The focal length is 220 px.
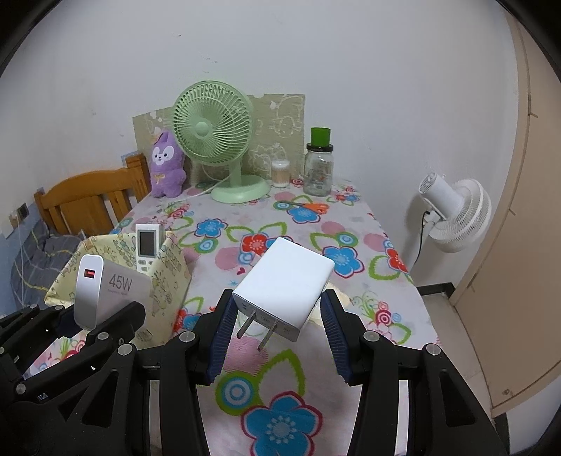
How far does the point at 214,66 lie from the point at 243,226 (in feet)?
1.680

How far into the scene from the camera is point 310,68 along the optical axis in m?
0.487

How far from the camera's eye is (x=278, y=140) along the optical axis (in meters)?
0.633

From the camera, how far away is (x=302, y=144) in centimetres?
63.9

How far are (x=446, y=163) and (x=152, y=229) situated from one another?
96.5 centimetres

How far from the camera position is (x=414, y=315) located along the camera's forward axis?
26.9 centimetres

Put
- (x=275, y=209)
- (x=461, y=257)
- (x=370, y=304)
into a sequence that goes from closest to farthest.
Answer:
(x=370, y=304) < (x=275, y=209) < (x=461, y=257)

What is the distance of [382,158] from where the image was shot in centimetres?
65.0

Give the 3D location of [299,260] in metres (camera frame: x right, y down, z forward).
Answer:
(0.012, 0.011, 0.118)

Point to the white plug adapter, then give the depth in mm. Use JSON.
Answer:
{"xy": [286, 286], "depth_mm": 108}

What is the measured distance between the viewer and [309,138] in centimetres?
62.6

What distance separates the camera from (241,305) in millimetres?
109

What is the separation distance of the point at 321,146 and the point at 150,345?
545mm

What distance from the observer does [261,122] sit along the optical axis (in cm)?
59.9

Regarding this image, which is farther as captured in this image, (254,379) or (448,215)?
(448,215)

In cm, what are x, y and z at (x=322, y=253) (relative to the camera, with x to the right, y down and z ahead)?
(8.0, 2.3, 39.5)

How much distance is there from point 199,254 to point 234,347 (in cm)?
20.6
